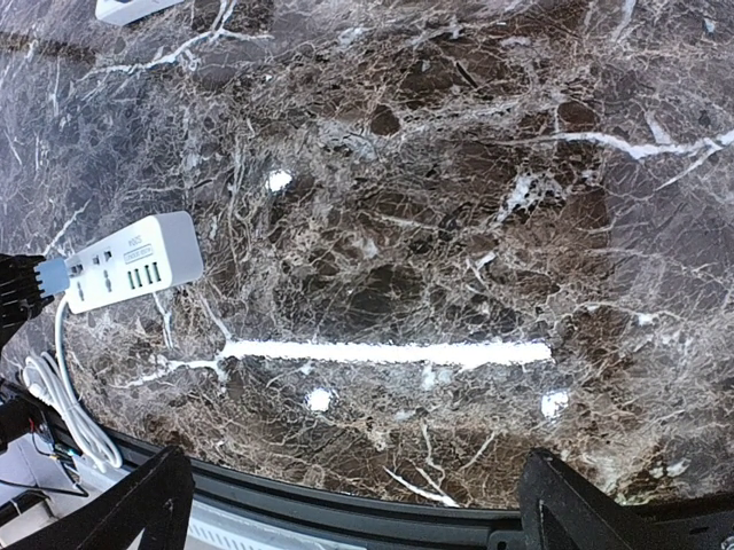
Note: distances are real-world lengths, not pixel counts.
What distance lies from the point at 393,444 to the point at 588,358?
128mm

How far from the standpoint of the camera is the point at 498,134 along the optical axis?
0.175 m

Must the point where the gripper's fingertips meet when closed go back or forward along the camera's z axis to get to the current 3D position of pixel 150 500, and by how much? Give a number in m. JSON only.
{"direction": "back", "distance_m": 0.023}

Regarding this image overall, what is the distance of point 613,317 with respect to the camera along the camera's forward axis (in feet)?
0.561

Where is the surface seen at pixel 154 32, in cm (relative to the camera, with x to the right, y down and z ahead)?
(-15.5, -18.7, 23.5)

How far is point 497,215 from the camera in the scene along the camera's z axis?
184mm

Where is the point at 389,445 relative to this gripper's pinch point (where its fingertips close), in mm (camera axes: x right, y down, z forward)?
(21, 55, 139)

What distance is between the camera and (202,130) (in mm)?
234

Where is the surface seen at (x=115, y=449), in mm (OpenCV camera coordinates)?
(-275, 198, 360)

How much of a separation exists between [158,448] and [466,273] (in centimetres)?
33.3

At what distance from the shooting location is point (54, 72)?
291 mm

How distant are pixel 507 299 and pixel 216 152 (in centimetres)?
19.5

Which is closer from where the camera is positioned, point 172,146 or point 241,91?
point 241,91

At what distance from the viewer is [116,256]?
24.7 centimetres

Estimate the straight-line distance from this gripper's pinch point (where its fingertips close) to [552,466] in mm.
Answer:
49

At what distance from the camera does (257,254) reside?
23.8cm

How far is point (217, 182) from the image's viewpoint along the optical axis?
0.781ft

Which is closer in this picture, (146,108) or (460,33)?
(460,33)

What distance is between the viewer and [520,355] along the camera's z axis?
0.193 meters

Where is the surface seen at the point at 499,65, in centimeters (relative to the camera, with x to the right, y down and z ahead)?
(7.1, -10.4, 16.7)

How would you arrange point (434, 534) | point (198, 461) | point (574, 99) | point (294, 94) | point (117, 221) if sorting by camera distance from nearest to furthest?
point (574, 99) < point (294, 94) < point (434, 534) < point (117, 221) < point (198, 461)

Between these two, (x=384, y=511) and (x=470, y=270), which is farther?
(x=384, y=511)

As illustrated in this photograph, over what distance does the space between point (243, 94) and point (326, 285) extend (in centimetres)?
12.9

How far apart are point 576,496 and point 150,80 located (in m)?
0.332

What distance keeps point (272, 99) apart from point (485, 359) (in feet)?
0.627

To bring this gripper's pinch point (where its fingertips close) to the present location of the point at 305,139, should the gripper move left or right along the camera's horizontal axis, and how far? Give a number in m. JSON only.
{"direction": "left", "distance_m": 0.029}

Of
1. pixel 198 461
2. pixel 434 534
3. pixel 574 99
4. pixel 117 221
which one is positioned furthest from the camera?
pixel 198 461
